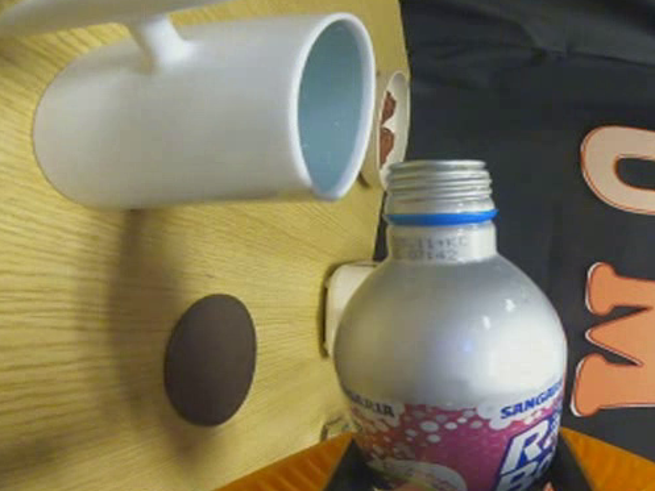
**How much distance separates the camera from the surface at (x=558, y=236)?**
71.5 centimeters.

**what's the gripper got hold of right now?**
It's holding a silver Sangaria bottle with its cap off.

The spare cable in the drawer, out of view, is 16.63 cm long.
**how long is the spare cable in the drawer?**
The spare cable is 16.63 cm long.

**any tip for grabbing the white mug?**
Use the handle, keep it level.

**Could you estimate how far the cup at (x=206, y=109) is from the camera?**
12.5 centimeters.

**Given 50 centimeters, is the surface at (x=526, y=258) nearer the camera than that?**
Nope.

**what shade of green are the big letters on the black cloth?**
Not green, they're orange tones.

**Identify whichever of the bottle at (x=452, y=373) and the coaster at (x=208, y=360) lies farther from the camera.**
The coaster.

